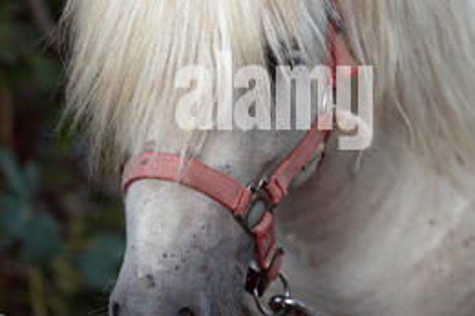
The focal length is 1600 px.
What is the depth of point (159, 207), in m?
1.145
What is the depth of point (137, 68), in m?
1.156
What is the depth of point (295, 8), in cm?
116.9
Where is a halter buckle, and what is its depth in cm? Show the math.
Position in the image: (253, 203)
Endpoints: (245, 231), (265, 178)
Span in the image = √((265 - 245)² + (231 - 178)²) = 57 px
Actual span ≈ 4.2 cm
Distance = focal length · actual span / span in the image = 1600 · 4.2 / 57 = 117.9 cm
